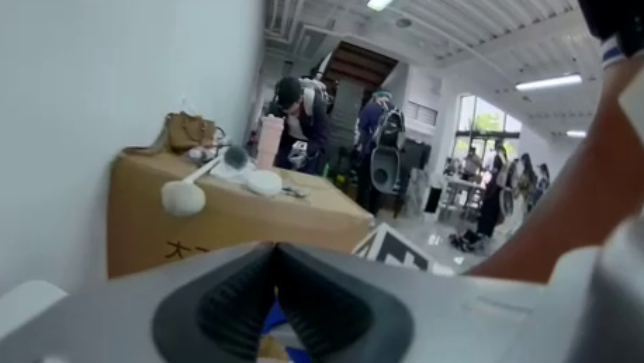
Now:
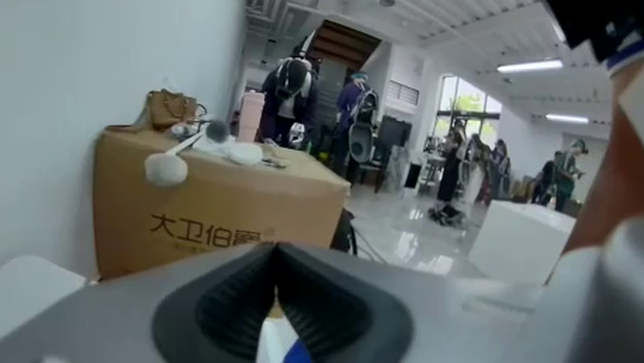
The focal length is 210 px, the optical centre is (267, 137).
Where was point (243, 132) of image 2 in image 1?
[262, 157]
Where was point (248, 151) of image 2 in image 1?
[267, 179]
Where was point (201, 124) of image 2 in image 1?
[219, 148]
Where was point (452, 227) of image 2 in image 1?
[473, 253]
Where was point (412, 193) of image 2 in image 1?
[432, 218]
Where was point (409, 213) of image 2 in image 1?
[429, 238]
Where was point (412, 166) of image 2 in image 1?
[432, 190]
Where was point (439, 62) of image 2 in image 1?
[457, 82]
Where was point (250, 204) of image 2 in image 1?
[268, 236]
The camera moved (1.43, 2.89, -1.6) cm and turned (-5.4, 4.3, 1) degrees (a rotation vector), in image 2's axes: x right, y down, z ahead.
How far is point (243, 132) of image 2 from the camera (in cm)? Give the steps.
Match in image 1: (262, 157)
Lens distortion: small
Without the rotation = (262, 157) rotated by (5.4, -4.3, -1) degrees = (246, 137)
Shift in y = 137 − 132 = 5 px, too small to triangulate
Estimated depth ≈ 101.9 cm
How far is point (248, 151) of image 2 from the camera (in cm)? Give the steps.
Match in image 1: (267, 179)
Lens distortion: small
Without the rotation = (267, 179) rotated by (5.4, -4.3, -1) degrees = (252, 159)
Shift in y = 159 − 151 = 8 px, too small to triangulate
Estimated depth ≈ 68.5 cm
